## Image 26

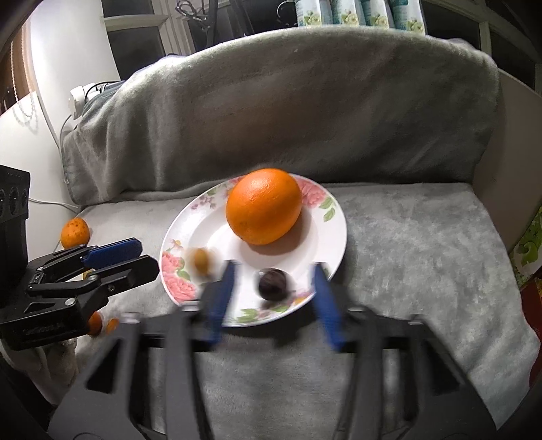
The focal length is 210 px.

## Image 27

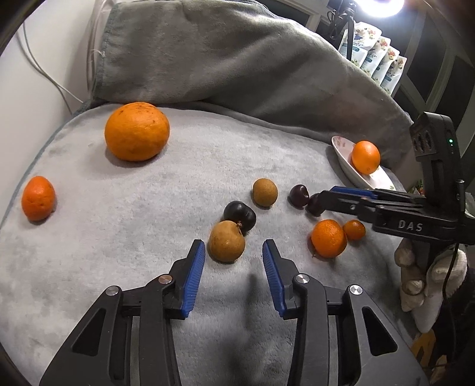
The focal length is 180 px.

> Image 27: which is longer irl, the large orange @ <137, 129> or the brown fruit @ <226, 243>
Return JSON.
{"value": "large orange"}
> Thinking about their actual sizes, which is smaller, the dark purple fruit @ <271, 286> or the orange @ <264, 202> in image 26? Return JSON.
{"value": "dark purple fruit"}
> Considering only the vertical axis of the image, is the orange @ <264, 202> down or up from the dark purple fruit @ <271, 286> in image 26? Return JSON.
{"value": "up"}
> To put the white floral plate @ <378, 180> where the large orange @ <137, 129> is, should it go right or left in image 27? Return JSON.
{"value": "left"}
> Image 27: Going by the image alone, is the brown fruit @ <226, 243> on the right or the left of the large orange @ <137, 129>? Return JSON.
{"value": "right"}
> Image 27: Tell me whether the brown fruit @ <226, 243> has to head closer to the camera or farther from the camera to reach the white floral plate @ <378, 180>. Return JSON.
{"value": "farther"}
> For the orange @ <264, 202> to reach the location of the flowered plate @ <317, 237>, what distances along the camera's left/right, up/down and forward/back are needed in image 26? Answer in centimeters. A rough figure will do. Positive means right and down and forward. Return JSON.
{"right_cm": 5, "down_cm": 3, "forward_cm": 2}
